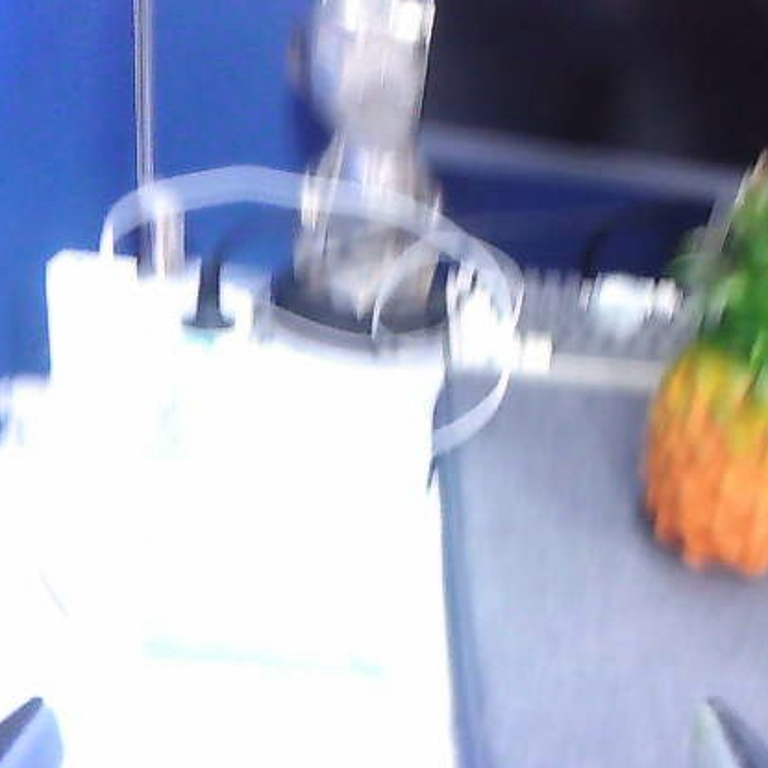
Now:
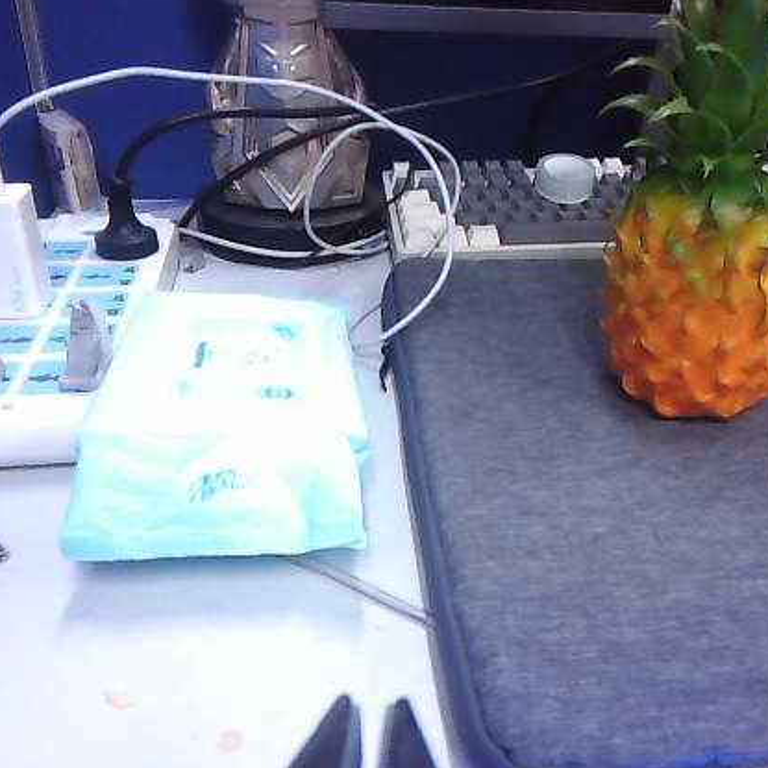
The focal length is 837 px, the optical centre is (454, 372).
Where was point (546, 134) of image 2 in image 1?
[605, 254]
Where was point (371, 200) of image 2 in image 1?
[435, 298]
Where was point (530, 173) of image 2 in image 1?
[585, 298]
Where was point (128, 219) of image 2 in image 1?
[214, 302]
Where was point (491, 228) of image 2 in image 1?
[545, 337]
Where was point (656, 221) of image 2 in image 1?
[702, 388]
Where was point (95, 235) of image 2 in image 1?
[182, 315]
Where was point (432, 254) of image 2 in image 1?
[487, 369]
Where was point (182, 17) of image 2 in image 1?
[285, 114]
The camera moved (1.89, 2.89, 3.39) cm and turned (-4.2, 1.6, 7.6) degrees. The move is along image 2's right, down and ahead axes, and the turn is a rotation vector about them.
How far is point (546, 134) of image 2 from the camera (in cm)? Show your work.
Same point in image 1: (605, 254)
Lens distortion: small
Without the rotation = (605, 254) rotated by (4.2, -1.6, -7.6) degrees = (562, 174)
Disparity in y = 174 - 134 = 40 px
Pixels from centre = 174 - 372 = -198 px
Depth = (focal length * move down - pixels from centre * move ahead) / disparity = (837 * 2.89 - (-198) * 3.39) / 40 = (2418.93 - (-671.22)) / 40 = 3090.15 / 40 = 77.3 cm
